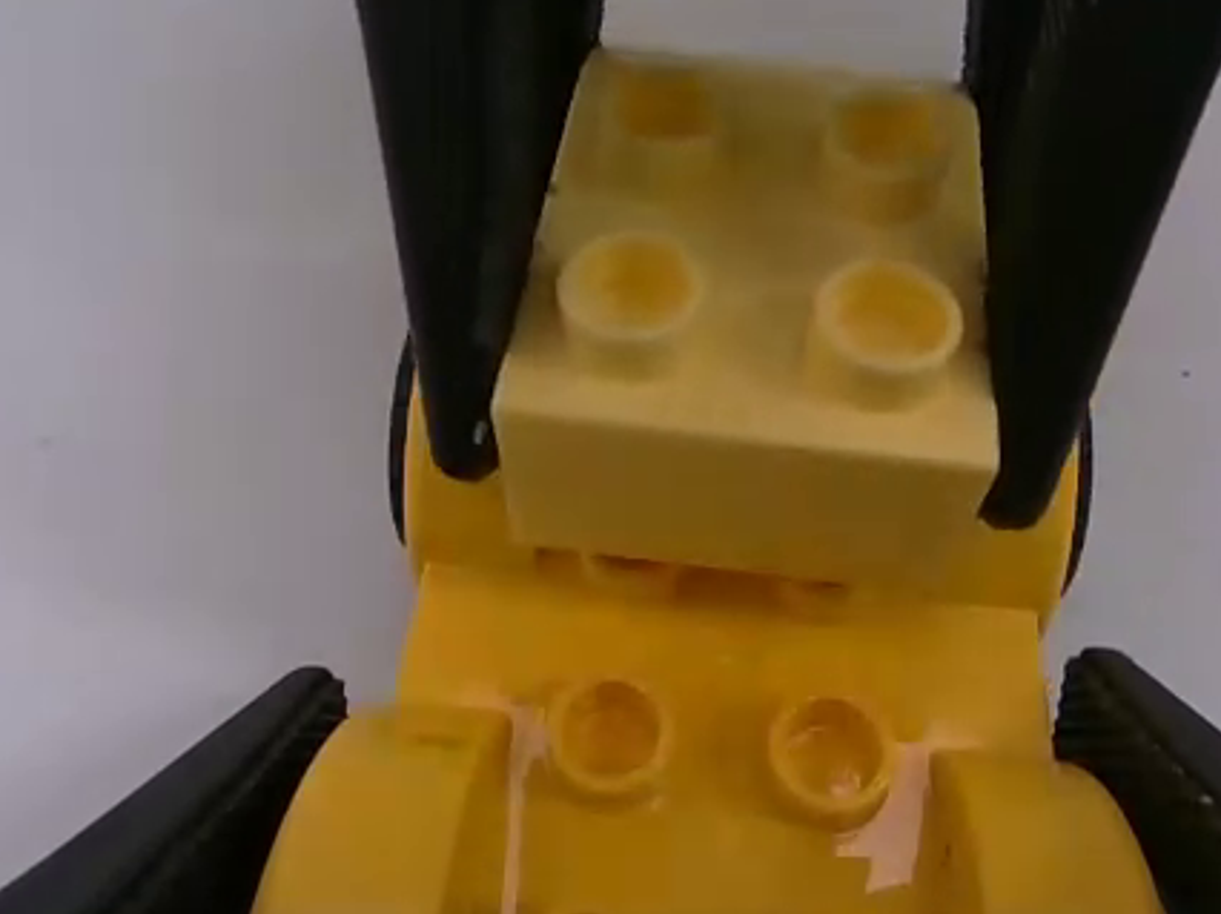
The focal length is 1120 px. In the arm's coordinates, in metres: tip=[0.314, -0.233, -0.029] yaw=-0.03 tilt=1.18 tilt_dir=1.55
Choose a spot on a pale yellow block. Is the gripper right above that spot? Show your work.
Pale yellow block: at (743, 310)
Spot straight below the gripper: (701, 723)
Gap right in the image ≈ 0.005 m
Gap up in the image ≈ 0.014 m
Image right, in the arm's axes = (cos(yaw), sin(yaw)) = (cos(-0.03), sin(-0.03)) = (1.000, -0.030)
Image up, in the arm's axes = (-sin(yaw), cos(yaw)) = (0.030, 1.000)
Move = gap right × image right + gap up × image up = 0.005 × (1.000, -0.030) + 0.014 × (0.030, 1.000) = (0.005, 0.014) m
Goal = tip + move = (0.314, -0.233) + (0.005, 0.014) = (0.319, -0.219) m
Distance to move = √(0.005² + 0.014²) = 0.015 m
Lined up (within 0.02 m)? 0.015 < 0.02, so yes
